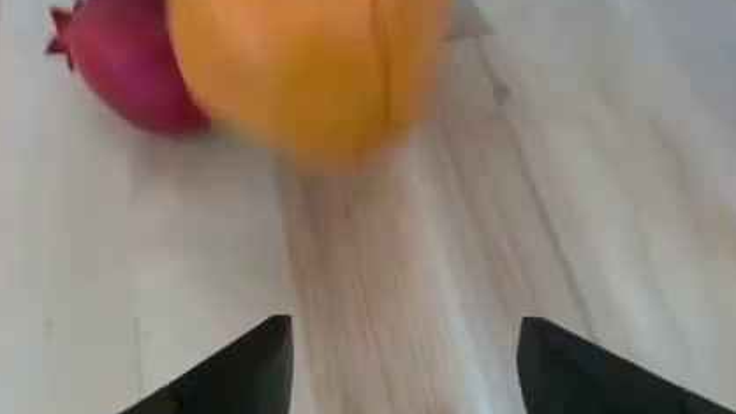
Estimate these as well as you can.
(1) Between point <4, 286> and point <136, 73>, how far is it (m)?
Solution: Best guess: 0.071 meters.
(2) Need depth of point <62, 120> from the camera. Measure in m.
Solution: Approximately 0.183 meters.
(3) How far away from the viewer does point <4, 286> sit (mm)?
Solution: That's 156 millimeters.
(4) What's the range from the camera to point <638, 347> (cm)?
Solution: About 15.1 centimeters.
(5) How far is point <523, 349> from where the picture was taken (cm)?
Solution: Maybe 10.3 centimeters.
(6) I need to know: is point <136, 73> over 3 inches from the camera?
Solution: yes
